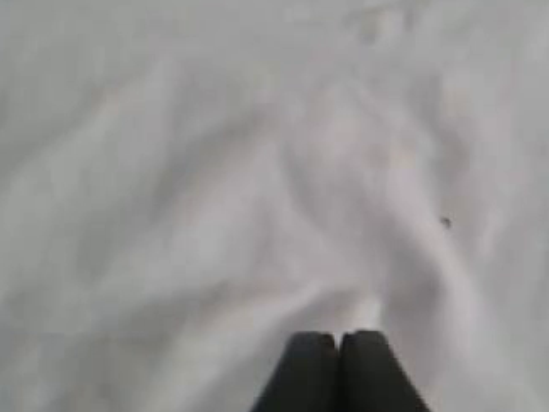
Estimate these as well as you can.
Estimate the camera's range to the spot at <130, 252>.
About 23.4 cm
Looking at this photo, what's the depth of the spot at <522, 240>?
About 23.4 cm
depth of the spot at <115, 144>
About 23.8 cm
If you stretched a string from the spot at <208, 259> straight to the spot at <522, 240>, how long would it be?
About 8.9 cm
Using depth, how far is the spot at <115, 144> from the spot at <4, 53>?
About 4.1 cm
